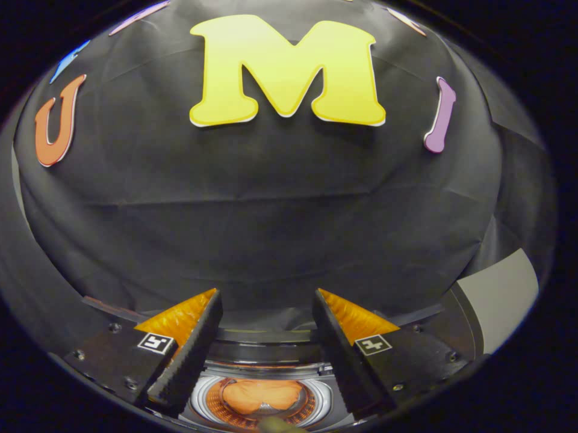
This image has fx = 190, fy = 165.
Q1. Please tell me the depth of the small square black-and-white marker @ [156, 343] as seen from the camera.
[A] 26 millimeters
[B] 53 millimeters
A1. [B] 53 millimeters

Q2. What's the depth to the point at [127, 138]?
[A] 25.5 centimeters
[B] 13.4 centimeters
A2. [A] 25.5 centimeters

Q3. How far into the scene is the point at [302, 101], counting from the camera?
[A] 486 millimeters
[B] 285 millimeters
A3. [B] 285 millimeters

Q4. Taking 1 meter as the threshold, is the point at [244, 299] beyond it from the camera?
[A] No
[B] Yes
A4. [A] No

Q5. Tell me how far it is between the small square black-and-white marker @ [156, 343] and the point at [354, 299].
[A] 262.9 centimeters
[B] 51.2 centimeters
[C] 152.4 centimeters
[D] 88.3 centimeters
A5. [D] 88.3 centimeters

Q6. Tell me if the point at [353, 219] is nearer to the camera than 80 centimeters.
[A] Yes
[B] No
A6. [A] Yes

